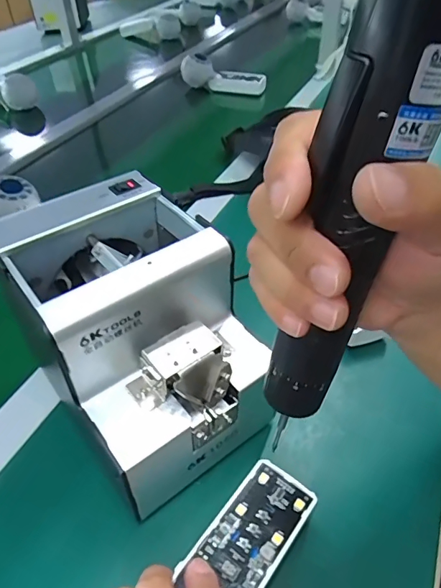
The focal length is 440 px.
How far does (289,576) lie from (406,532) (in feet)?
0.271

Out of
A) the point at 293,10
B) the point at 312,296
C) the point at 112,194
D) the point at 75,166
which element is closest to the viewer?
the point at 312,296

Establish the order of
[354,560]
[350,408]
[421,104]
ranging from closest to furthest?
1. [421,104]
2. [354,560]
3. [350,408]

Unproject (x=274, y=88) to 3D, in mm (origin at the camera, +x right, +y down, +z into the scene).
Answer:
(177, -682, 1459)

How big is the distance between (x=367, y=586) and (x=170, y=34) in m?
1.197

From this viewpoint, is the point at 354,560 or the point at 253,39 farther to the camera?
the point at 253,39

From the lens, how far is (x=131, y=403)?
0.272 metres

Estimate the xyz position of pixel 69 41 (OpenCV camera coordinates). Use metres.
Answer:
(-0.368, -0.614, 1.071)

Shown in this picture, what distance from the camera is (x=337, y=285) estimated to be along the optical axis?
166 millimetres

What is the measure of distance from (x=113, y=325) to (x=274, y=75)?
138.3 cm

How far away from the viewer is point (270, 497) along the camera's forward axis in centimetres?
28.6

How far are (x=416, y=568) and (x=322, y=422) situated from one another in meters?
0.112

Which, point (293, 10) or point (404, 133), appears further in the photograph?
point (293, 10)

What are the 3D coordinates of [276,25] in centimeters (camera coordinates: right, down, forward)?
(15.5, -73.9, 121.3)

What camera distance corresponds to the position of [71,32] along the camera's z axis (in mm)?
1068

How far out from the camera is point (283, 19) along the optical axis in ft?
3.863

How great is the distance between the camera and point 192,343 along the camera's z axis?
10.85 inches

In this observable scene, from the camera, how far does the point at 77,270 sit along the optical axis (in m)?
0.337

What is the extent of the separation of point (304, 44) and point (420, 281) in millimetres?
1287

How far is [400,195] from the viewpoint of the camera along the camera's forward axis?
136mm

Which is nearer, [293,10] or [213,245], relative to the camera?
[213,245]

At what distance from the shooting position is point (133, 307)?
0.843ft
